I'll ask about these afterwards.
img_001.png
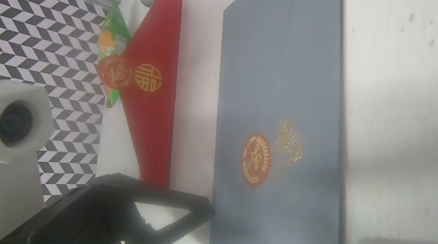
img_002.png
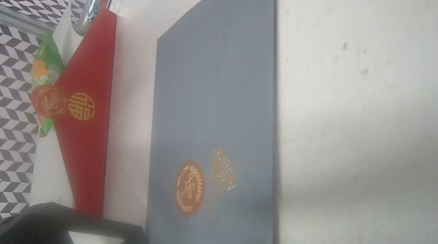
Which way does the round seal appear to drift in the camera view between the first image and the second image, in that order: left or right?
left
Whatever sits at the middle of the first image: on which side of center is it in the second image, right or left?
left
